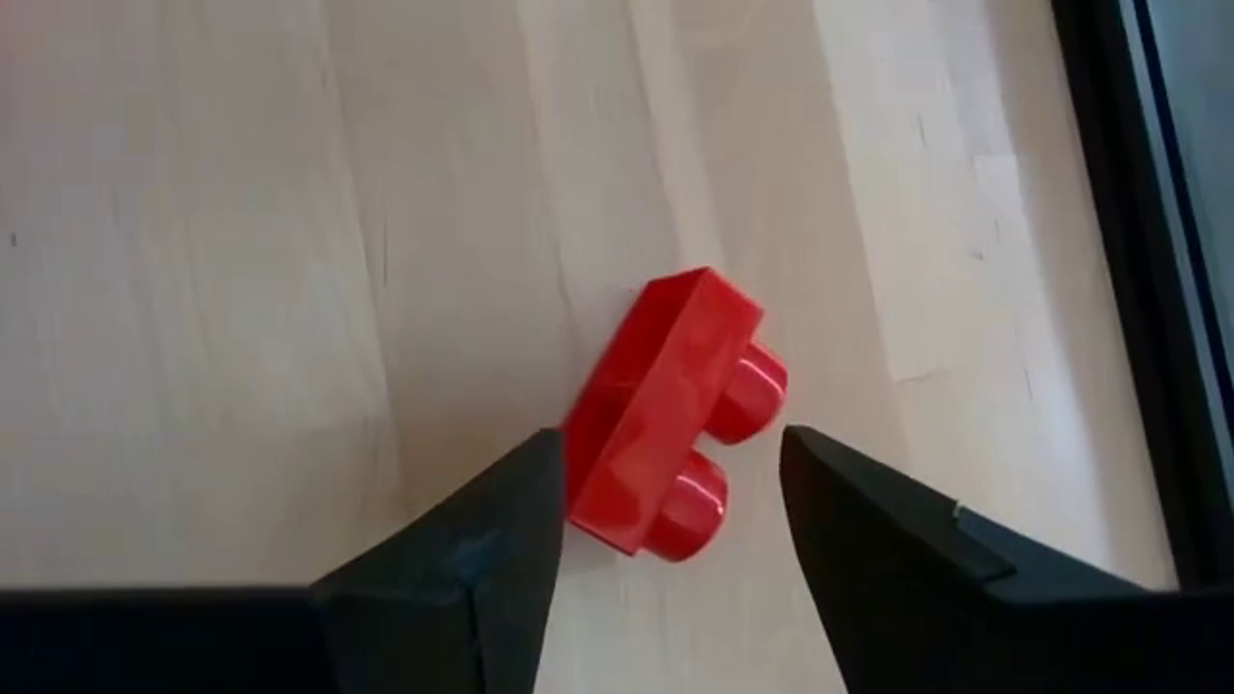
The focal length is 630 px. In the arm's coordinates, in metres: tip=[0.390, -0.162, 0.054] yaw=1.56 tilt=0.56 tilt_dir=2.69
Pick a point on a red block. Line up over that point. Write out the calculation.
Red block: pixel (687, 378)
Where the gripper would land: (621, 451)
Gap right in the picture ≈ 0.015 m
Gap up in the picture ≈ 0.016 m
Picture right, in the arm's axes = (cos(yaw), sin(yaw)) = (cos(1.56), sin(1.56)) = (0.011, 1.000)
Picture up, in the arm's axes = (-sin(yaw), cos(yaw)) = (-1.000, 0.011)
Move = gap right · picture right + gap up · picture up = 0.015 · (0.011, 1.000) + 0.016 · (-1.000, 0.011) = (-0.016, 0.015) m
Goal = tip + move = (0.390, -0.162) + (-0.016, 0.015) = (0.374, -0.147) m
Length of the move = √((-0.016)² + 0.015²) = 0.022 m
Lined up already (within 0.02 m)? 0.022 ≥ 0.02, so no
